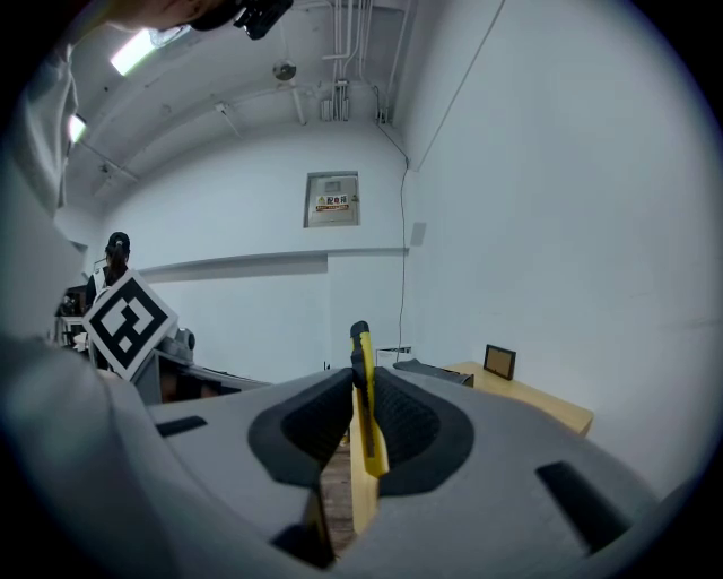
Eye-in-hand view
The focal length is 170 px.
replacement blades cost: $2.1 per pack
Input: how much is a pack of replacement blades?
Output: $2.1 per pack
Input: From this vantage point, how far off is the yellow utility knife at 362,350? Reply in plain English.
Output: Approximately 0.4 ft.
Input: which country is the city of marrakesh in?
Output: marrakesh is in morocco.
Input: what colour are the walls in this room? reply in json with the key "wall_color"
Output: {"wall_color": "white"}
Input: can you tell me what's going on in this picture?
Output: a gripper with dark fingers is holding a yellow and black tool in a white-walled room, with a person with dark hair off to the left and a wooden surface on the right.
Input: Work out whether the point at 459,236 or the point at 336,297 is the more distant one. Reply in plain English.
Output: The point at 336,297, it's more distant.
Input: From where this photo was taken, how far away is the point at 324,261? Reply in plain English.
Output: I'd say 4.7 ft.
